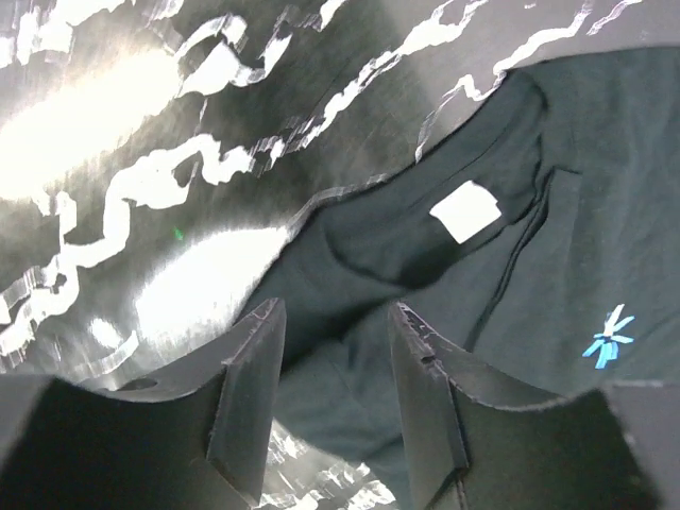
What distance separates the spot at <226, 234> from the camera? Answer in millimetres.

218 millimetres

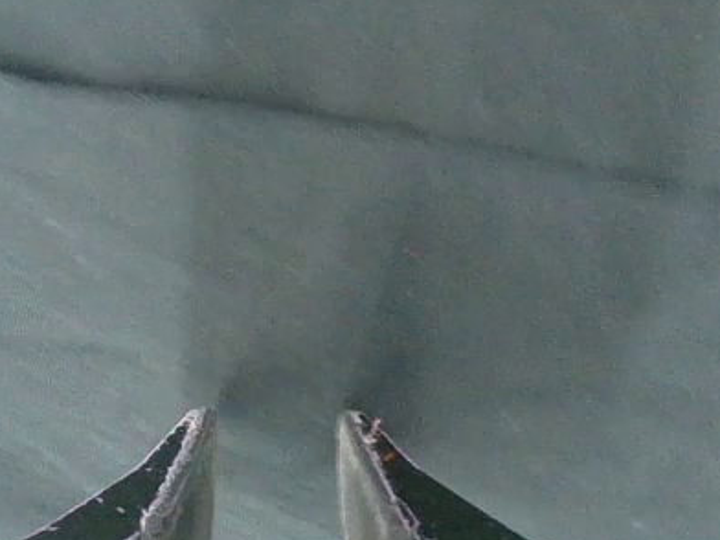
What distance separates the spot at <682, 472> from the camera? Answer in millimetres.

140 millimetres

